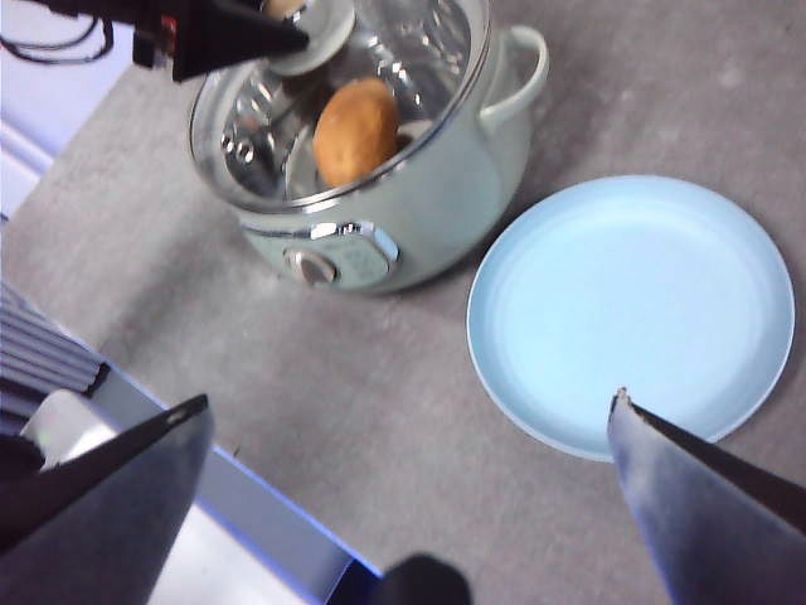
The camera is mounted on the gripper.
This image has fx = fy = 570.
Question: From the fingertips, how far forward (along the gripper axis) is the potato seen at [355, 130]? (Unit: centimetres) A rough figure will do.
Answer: ~33 centimetres

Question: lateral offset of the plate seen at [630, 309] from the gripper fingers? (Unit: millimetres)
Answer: right 149 millimetres

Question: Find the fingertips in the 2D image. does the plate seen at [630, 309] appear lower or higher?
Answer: higher

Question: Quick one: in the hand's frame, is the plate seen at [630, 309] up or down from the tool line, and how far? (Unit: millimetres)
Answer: down 74 millimetres

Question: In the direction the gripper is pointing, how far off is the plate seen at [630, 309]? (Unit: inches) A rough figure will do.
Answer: ~10 inches

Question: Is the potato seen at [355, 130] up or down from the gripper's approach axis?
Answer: up

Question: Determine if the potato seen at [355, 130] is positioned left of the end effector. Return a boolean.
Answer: true

